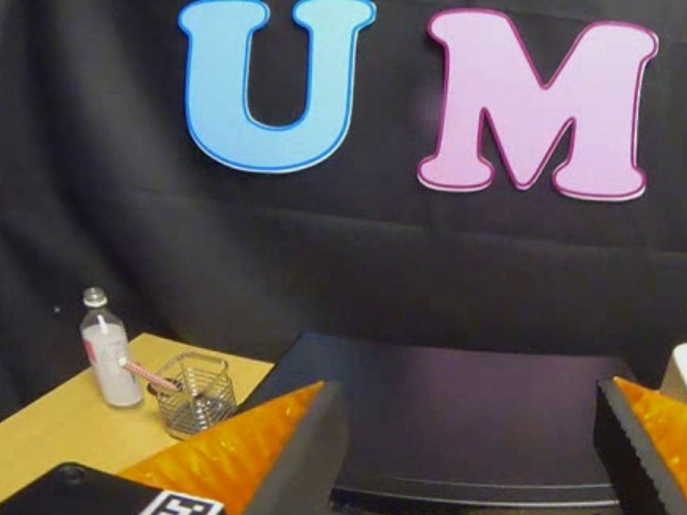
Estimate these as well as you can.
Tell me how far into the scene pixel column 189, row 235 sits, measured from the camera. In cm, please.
I'd say 84 centimeters.
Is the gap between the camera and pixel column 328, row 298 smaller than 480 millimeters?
no
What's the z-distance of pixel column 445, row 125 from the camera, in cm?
Estimated at 72 centimeters.
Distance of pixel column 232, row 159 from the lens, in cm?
Roughly 80 centimeters.
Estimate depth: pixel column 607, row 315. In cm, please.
About 75 centimeters.
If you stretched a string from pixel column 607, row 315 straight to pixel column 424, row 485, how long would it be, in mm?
About 599 millimeters.
